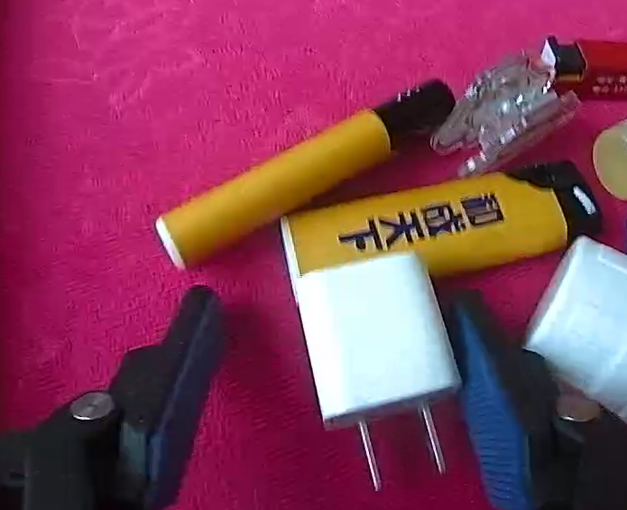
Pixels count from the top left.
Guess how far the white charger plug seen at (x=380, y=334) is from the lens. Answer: 10.1 cm
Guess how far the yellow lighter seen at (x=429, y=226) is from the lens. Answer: 12.4 cm
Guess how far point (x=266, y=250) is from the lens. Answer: 13.8 cm
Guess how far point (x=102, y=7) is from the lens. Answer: 18.0 cm
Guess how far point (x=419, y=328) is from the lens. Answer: 10.1 cm
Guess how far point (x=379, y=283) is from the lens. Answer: 10.6 cm
